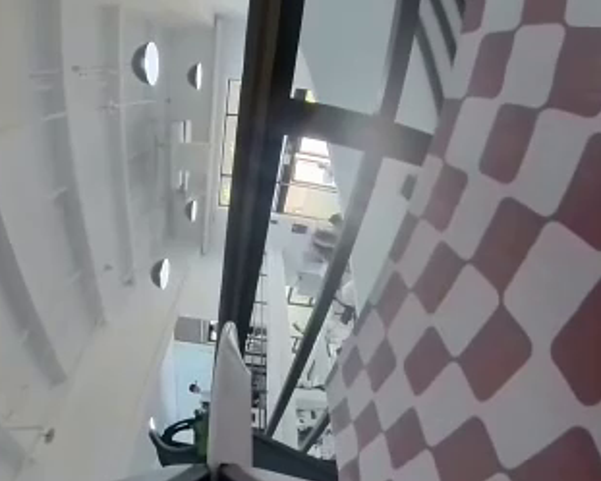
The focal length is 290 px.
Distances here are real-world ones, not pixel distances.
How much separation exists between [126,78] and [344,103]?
14.686ft

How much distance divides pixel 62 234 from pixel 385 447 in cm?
515.5

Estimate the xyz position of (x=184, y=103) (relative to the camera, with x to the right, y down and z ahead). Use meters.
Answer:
(-2.191, -2.919, 5.768)

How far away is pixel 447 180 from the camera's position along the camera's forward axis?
441mm

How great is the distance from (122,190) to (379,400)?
5.806 m

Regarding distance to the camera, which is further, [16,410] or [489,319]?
[16,410]

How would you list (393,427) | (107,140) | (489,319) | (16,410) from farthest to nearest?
(107,140), (16,410), (393,427), (489,319)

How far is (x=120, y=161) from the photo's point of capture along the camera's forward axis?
187.19 inches

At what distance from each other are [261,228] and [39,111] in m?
4.445

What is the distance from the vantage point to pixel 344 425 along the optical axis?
55.4 centimetres

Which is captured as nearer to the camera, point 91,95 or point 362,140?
point 362,140

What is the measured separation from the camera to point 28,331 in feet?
9.374

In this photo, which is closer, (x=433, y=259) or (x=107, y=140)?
(x=433, y=259)

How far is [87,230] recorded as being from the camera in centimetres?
410.7

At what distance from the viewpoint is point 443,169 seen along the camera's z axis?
456 mm

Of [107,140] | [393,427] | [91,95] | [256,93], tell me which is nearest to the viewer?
[393,427]

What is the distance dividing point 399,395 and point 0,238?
418.2cm

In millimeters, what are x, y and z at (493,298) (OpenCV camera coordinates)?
(216, 51, 313)

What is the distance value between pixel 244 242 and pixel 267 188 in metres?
0.118

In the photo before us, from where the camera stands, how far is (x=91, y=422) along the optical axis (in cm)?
289.9

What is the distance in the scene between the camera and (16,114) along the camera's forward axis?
2571 mm

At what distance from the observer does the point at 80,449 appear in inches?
98.64

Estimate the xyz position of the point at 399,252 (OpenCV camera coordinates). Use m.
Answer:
(0.175, 0.016, 0.541)
